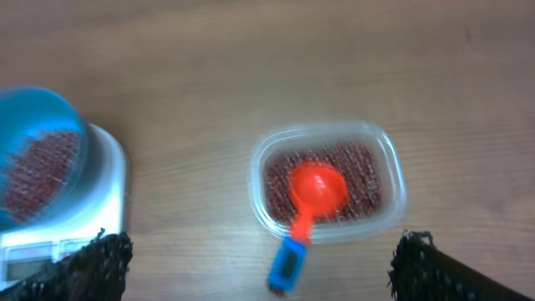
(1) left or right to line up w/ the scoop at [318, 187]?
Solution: right
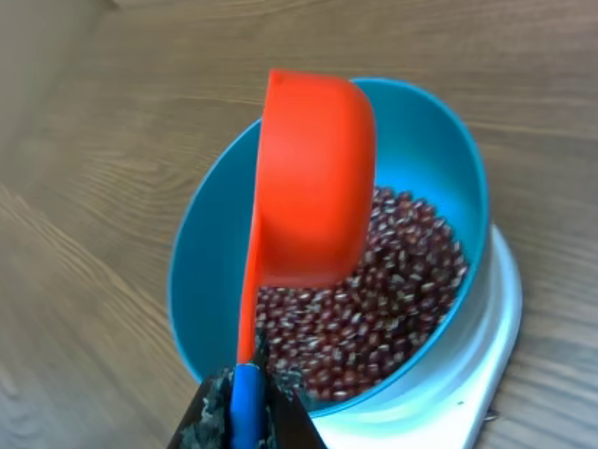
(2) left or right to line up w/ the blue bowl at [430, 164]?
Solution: right
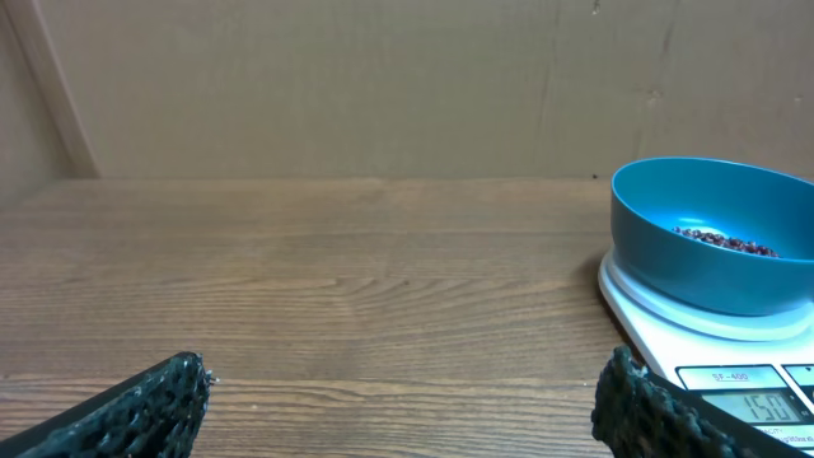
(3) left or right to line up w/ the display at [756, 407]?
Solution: right
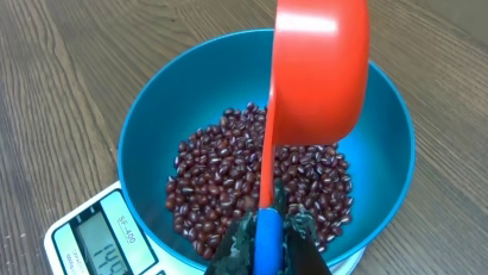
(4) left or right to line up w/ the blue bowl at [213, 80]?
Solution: left
